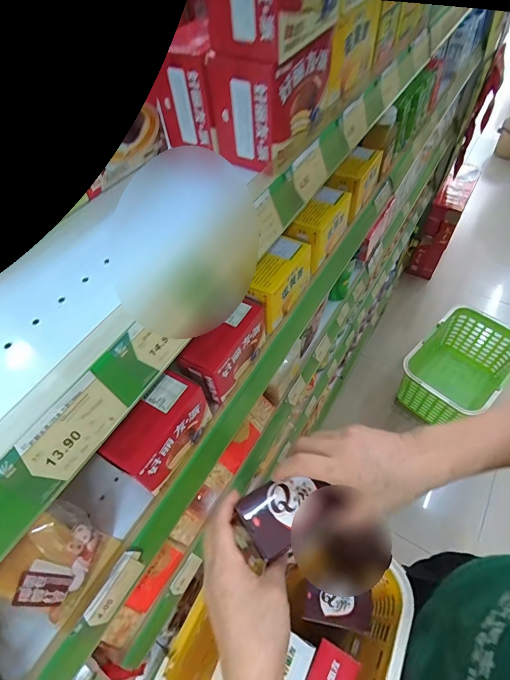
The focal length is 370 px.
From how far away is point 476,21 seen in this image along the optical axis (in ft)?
3.132

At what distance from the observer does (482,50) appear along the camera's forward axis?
1207 mm

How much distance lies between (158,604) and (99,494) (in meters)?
0.267

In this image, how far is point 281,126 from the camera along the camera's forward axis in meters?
0.311

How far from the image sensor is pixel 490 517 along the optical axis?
1.090 m

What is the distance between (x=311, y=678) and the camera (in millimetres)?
516

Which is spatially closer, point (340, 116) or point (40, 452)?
point (40, 452)

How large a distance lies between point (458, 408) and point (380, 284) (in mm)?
486

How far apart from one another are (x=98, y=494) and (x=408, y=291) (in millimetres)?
1798

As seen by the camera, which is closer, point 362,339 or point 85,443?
point 85,443

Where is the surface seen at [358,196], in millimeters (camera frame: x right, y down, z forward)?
(177, -244, 629)

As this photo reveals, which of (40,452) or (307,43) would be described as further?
(307,43)

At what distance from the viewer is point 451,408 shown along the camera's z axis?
128.2 cm

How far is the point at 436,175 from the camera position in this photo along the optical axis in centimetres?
150.6

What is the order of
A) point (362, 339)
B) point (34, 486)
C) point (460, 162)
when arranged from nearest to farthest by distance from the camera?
point (34, 486)
point (362, 339)
point (460, 162)

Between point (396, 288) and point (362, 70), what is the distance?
147.0 cm

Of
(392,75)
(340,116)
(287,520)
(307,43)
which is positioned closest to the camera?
(307,43)

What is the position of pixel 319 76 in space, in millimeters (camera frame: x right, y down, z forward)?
(57, -233, 326)

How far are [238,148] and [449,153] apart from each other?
5.050ft

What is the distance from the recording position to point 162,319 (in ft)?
0.832

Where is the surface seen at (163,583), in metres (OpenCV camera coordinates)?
(-0.137, 0.365, 0.553)

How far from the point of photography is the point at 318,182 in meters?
0.374

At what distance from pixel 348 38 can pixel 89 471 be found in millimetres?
520
